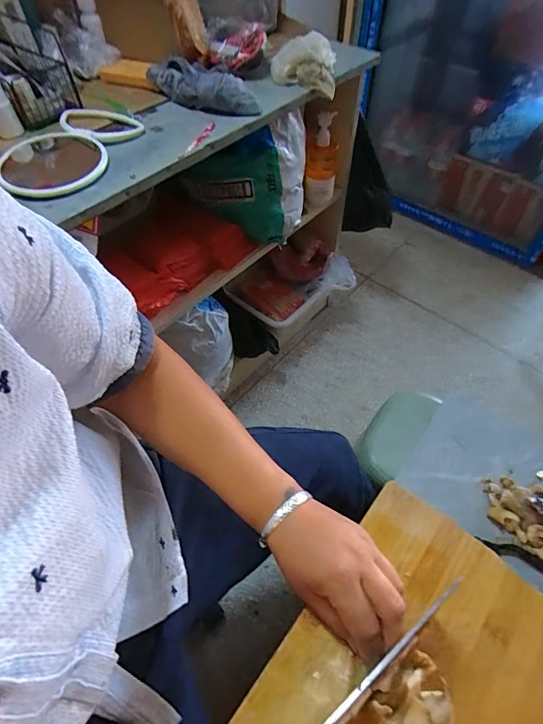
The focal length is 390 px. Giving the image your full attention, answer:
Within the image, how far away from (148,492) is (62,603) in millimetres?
189

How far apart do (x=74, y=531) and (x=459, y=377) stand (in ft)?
4.373

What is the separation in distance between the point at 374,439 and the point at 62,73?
0.905m

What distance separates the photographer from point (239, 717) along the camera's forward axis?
0.277 m

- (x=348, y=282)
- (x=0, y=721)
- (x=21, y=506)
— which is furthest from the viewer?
(x=348, y=282)

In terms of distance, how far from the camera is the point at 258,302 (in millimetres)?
1188

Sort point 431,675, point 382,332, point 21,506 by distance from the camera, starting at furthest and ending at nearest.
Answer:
point 382,332 > point 431,675 > point 21,506

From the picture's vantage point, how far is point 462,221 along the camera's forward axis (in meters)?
1.789

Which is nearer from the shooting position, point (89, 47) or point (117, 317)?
point (117, 317)

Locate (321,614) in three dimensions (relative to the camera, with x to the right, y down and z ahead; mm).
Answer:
(38, 192, 298)

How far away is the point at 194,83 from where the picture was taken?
27.41 inches

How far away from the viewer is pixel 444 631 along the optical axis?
0.305 metres

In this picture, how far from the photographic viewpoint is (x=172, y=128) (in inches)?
27.13

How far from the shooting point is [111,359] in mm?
283

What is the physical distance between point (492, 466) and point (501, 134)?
1.612 m

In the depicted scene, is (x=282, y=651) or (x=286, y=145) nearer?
(x=282, y=651)

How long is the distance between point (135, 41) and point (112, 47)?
6.2 centimetres

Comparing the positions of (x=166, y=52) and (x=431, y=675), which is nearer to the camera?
(x=431, y=675)

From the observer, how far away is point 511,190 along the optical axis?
165.0 centimetres

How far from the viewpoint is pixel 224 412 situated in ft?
1.175

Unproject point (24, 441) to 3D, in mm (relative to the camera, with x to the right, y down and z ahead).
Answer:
(-125, 40, 199)

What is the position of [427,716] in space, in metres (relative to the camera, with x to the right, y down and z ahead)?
(0.107, 0.242, 0.268)

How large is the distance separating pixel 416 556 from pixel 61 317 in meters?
0.330
